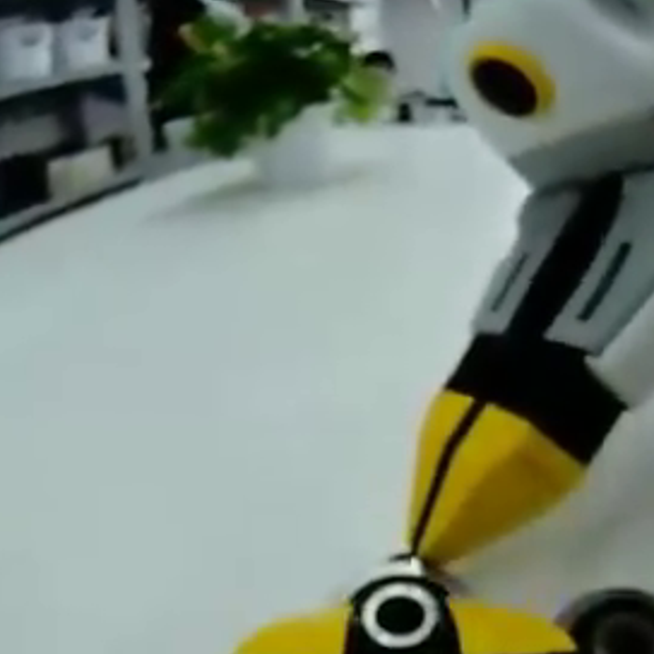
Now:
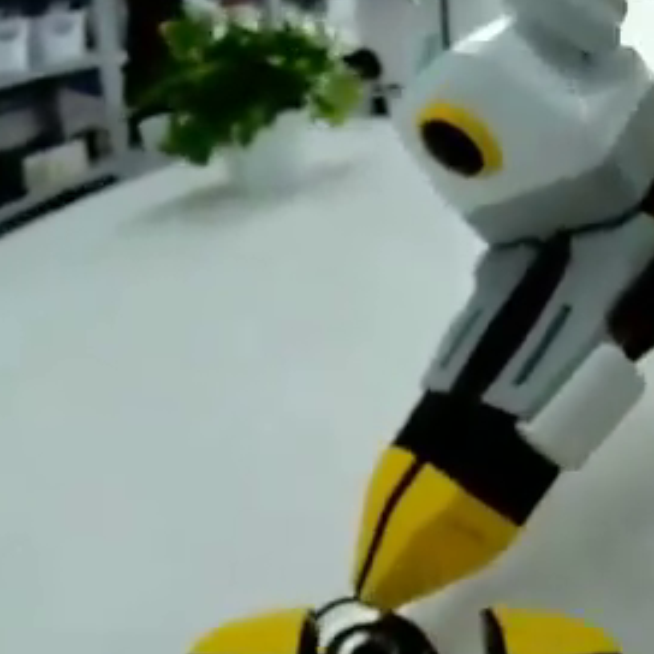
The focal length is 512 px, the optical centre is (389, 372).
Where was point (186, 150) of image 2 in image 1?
[212, 143]
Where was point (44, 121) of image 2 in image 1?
[68, 127]
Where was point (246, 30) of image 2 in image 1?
[270, 26]
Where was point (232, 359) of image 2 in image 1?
[259, 328]
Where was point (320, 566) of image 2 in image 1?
[353, 524]
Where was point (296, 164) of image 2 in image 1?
[323, 161]
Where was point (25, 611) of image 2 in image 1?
[22, 574]
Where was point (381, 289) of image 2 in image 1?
[413, 265]
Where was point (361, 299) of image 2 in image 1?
[393, 274]
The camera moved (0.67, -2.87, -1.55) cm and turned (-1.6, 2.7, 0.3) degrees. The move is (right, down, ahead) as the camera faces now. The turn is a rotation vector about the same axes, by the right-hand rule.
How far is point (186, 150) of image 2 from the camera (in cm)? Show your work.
In image 1: (212, 143)
Lens distortion: too large to triangulate
Estimated depth ~ 70.3 cm
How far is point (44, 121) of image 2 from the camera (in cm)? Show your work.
In image 1: (68, 127)
Lens distortion: too large to triangulate
Estimated depth ~ 200.5 cm
